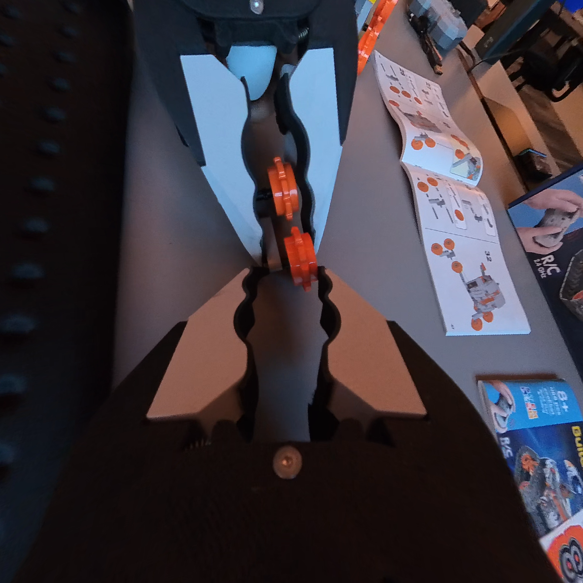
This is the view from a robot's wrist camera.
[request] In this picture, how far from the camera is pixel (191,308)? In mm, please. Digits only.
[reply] 136
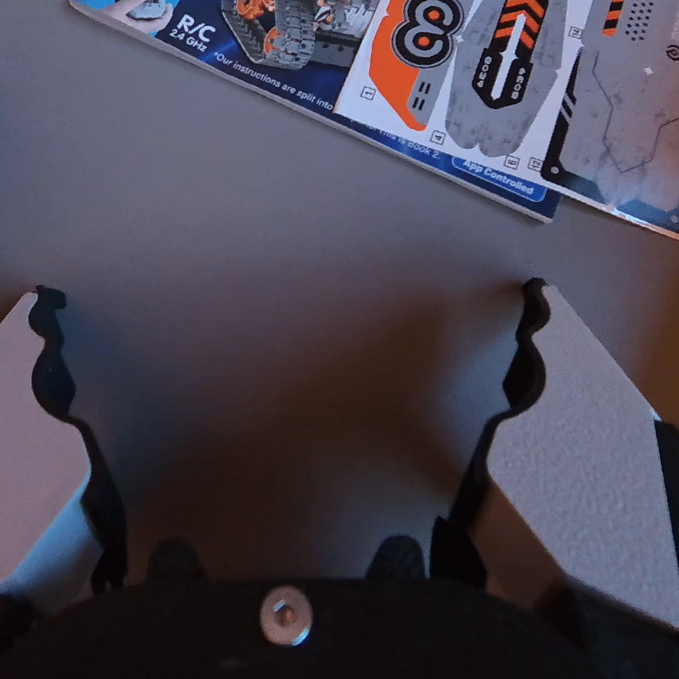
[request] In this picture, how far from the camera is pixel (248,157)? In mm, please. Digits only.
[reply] 144
